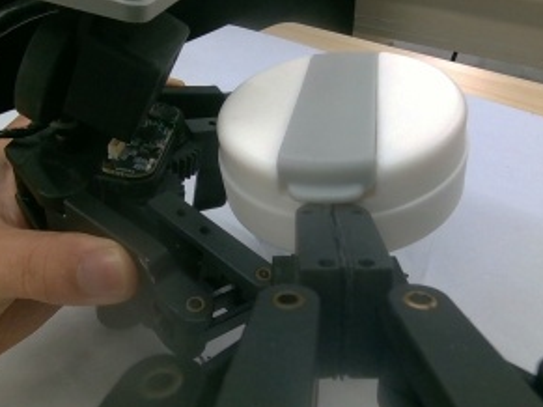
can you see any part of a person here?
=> yes, some fingers show at the left edge.
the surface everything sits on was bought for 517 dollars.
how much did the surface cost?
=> it cost 517 dollars.
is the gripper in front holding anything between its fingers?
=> no, its fingers are closed together with nothing gripped between them, with the tips right by the grey band on the white container.
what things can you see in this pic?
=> there's a round white container with a grey band, black gripper parts, a small circuit board and part of a person's hand.
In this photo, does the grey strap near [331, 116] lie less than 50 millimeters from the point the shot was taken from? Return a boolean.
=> false
